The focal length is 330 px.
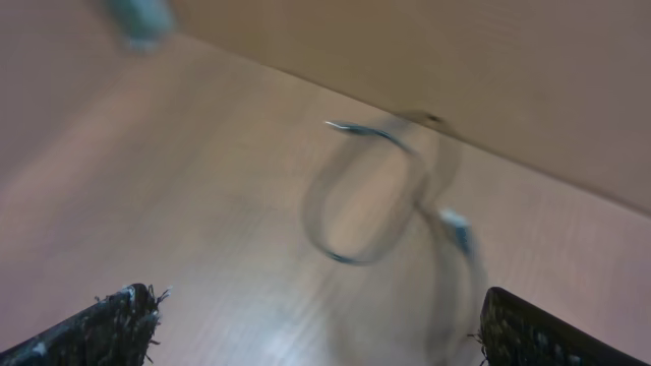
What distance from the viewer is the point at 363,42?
1.093 ft

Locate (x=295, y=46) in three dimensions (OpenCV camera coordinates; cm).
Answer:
(-3.2, -15.8, 38.6)

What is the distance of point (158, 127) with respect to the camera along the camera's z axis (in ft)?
1.33

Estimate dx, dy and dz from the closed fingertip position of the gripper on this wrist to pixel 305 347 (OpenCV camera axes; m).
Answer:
(-0.015, 0.113, 0.198)

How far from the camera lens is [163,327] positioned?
306 mm

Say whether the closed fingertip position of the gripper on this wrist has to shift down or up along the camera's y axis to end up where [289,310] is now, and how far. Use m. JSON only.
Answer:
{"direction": "down", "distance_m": 0.085}

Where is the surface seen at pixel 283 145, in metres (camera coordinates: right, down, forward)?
(-0.046, -0.041, 0.384)

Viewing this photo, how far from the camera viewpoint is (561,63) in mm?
256

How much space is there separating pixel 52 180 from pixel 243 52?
0.912 feet

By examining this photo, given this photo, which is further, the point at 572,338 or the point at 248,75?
the point at 248,75

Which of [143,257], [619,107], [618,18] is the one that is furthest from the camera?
[143,257]

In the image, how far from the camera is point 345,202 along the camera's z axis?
349 millimetres

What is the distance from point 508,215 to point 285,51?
0.31 metres

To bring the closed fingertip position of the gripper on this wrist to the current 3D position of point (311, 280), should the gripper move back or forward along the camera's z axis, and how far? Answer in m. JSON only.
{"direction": "forward", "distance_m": 0.222}

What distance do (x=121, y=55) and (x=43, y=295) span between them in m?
0.32

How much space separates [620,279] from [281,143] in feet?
1.17

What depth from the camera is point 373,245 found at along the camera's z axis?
0.33 m

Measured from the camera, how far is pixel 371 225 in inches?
13.24

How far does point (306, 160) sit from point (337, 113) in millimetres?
73

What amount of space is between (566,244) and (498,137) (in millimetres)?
122

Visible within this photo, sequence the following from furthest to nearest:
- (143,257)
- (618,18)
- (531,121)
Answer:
(143,257), (531,121), (618,18)

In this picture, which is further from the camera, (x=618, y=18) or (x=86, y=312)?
(x=618, y=18)

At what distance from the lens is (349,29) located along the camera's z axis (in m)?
0.33

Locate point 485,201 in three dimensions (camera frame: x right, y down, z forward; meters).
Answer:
(0.168, 0.021, 0.339)

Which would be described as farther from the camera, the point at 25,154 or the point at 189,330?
the point at 25,154

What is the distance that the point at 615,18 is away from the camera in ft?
0.71

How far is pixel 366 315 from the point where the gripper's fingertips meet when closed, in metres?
0.23
